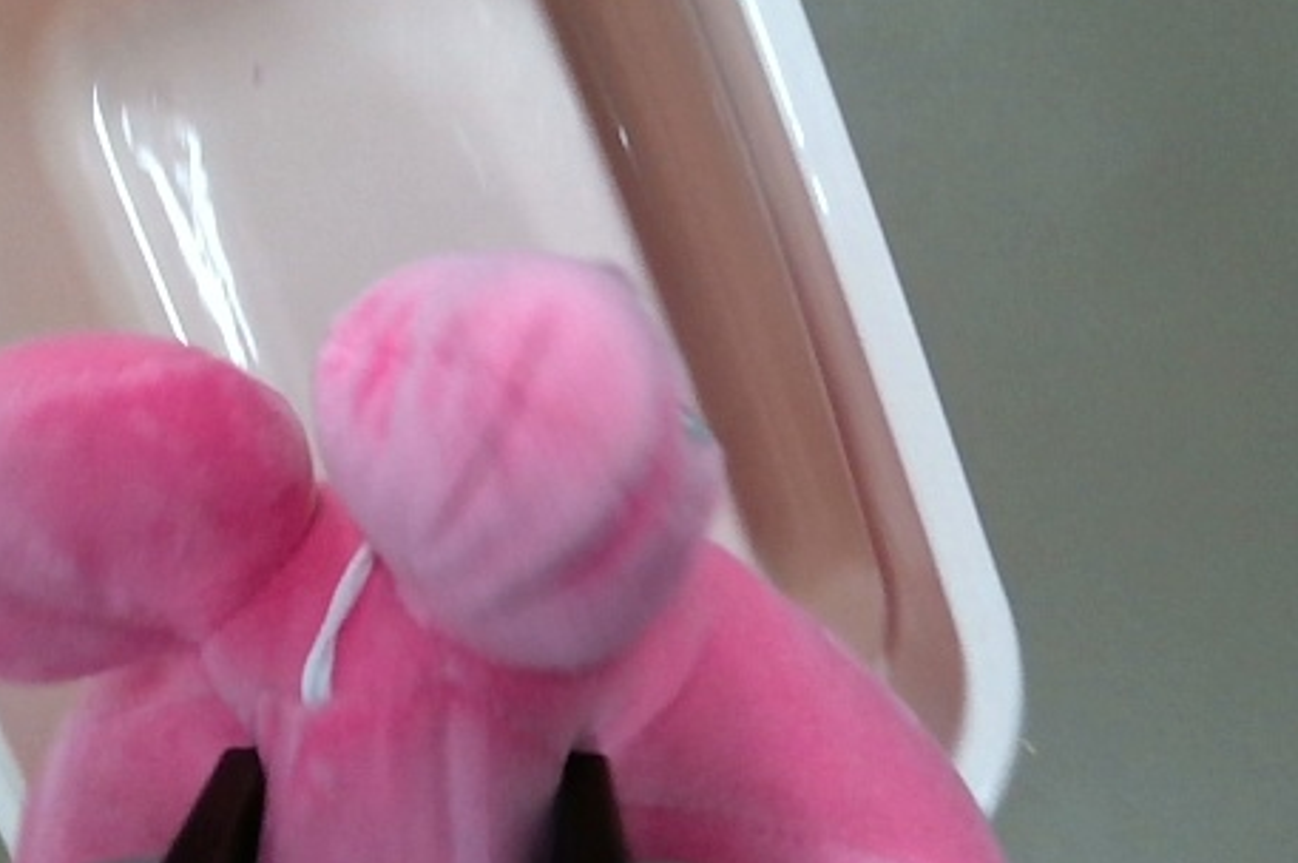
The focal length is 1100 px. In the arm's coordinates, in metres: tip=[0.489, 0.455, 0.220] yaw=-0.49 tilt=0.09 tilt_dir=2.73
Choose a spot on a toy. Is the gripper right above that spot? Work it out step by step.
Toy: at (501, 597)
Going straight down, the gripper lands at: (420, 818)
Error right in the image ~ 0.013 m
Error up in the image ~ 0.037 m
Image right, in the arm's axes = (cos(yaw), sin(yaw)) = (cos(-0.49), sin(-0.49)) = (0.882, -0.471)
Image up, in the arm's axes = (-sin(yaw), cos(yaw)) = (0.471, 0.882)
Move = error right * image right + error up * image up = 0.013 * (0.882, -0.471) + 0.037 * (0.471, 0.882) = (0.029, 0.027) m
New position = tip + move = (0.489, 0.455) + (0.029, 0.027) = (0.518, 0.482) m
Length of the move = sqrt(0.029**2 + 0.027**2) = 0.040 m
Lined up (within 0.02 m)? 0.040 >= 0.02, so no
